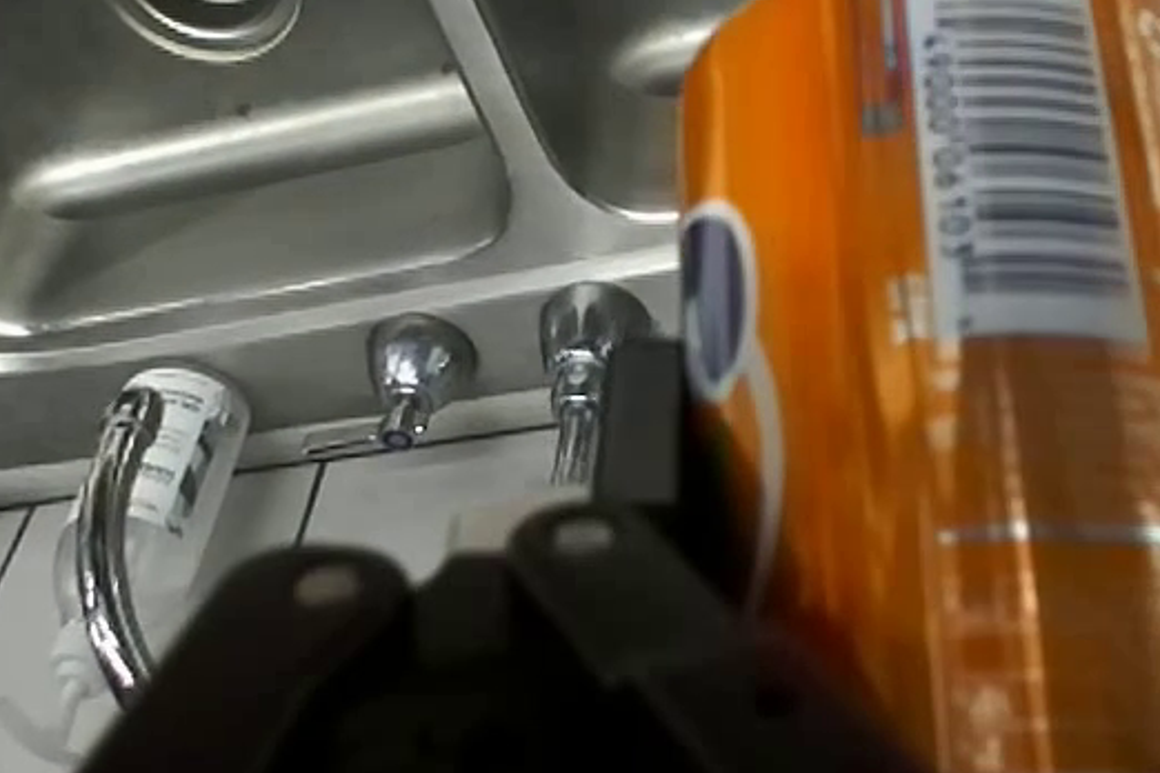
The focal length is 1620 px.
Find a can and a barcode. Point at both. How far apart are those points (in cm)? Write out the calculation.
Can: pixel (978, 369), depth ~ 13.5 cm
Barcode: pixel (1030, 241), depth ~ 14.0 cm
Offset in the image plane ~ 1.2 cm
Depth offset = 14.0 - 13.5 = 0.5 cm
Total distance = sqrt(offset in the image plane**2 + depth offset**2) = sqrt(1.2**2 + 0.5**2) = 1.3 cm
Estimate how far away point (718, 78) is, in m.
0.17
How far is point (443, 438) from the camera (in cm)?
94.7
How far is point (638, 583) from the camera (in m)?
0.12
